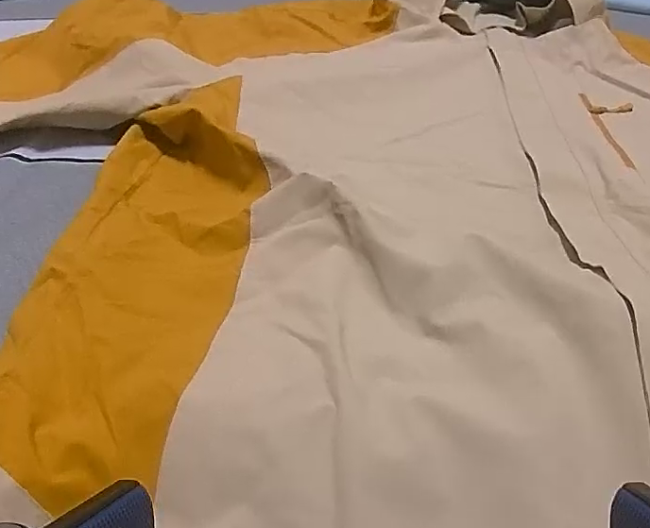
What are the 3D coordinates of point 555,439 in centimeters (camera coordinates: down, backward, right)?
(7.2, -27.0, 9.4)

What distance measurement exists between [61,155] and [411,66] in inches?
11.50

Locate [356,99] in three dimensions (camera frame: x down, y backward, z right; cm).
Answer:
(-12.4, -51.7, 2.2)

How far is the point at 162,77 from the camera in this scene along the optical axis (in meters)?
0.512

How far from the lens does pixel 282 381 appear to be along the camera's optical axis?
29.1cm

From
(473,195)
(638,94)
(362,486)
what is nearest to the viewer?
(362,486)

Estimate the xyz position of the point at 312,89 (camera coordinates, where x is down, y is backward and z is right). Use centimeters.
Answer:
(-13.4, -52.5, -1.1)

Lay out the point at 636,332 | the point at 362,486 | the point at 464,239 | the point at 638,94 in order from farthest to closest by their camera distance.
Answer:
1. the point at 638,94
2. the point at 464,239
3. the point at 636,332
4. the point at 362,486

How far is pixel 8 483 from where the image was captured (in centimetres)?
23.1

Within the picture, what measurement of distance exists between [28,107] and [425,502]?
425mm

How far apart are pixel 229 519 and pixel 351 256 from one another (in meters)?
0.158

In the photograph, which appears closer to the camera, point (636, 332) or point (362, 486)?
point (362, 486)

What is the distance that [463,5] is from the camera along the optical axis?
68.2 cm

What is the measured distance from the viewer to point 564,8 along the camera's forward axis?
0.654 metres

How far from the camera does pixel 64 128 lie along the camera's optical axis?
51.7 centimetres

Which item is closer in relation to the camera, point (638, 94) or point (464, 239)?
point (464, 239)

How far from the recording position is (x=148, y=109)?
47.8cm

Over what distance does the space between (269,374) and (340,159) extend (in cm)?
18.6

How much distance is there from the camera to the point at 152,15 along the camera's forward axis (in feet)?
1.950

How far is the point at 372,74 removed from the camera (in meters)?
0.556

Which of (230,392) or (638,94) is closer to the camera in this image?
(230,392)

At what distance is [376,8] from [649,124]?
0.980ft

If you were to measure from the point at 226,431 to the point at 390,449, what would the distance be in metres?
0.065
